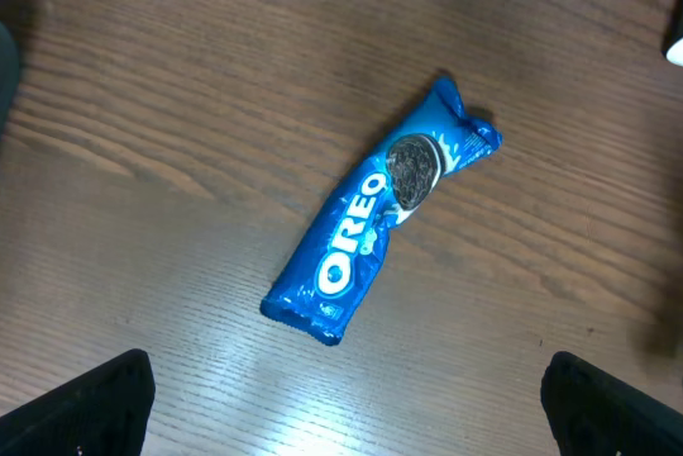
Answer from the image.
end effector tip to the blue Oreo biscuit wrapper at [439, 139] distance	198 millimeters.
